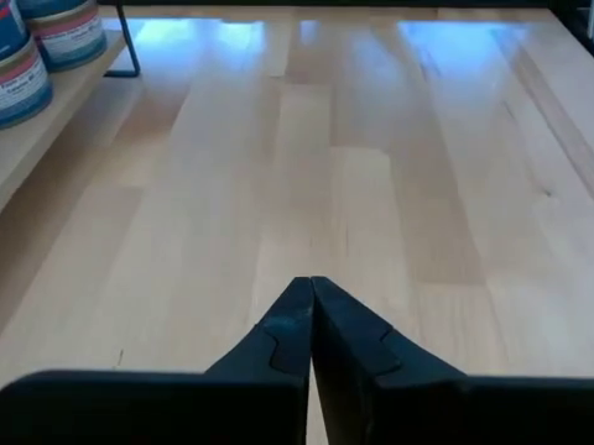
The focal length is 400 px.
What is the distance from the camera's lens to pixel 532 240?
0.837ft

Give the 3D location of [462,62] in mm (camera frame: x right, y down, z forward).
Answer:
(162, -158, 405)

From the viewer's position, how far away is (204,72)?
39.3 centimetres

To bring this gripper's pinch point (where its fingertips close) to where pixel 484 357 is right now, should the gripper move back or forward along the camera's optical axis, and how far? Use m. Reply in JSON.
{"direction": "forward", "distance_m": 0.095}

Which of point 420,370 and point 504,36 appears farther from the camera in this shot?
point 504,36

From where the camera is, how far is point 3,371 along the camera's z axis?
0.641 ft

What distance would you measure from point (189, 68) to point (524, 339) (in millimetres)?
363

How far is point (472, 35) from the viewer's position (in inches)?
17.56

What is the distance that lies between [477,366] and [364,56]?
0.323 metres

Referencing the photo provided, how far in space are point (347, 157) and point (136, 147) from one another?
0.167m

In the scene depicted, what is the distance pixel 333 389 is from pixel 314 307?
0.017 m

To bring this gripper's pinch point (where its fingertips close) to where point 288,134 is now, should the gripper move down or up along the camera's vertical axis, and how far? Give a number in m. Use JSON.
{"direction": "up", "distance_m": 0.092}

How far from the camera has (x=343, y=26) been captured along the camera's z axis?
1.519 feet

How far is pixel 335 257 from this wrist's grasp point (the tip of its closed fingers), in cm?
13.7

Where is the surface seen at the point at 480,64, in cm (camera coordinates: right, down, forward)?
(17.8, -15.4, 40.1)

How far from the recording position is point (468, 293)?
0.229 m

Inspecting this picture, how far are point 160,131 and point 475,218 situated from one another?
25.0cm

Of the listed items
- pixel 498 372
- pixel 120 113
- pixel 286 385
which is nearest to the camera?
pixel 286 385

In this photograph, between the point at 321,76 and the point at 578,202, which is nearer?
the point at 578,202

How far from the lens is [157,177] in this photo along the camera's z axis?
29.2cm

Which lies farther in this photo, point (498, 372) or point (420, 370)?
point (498, 372)

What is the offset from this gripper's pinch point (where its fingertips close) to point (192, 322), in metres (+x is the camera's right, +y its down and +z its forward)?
(-0.061, 0.034, 0.106)

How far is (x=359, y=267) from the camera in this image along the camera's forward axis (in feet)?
0.789

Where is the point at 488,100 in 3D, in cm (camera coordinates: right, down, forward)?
(16.6, -10.6, 36.0)

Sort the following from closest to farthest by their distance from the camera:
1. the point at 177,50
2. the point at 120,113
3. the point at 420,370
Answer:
the point at 420,370 → the point at 120,113 → the point at 177,50

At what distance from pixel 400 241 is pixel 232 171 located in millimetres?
131

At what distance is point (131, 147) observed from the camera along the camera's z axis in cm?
31.5
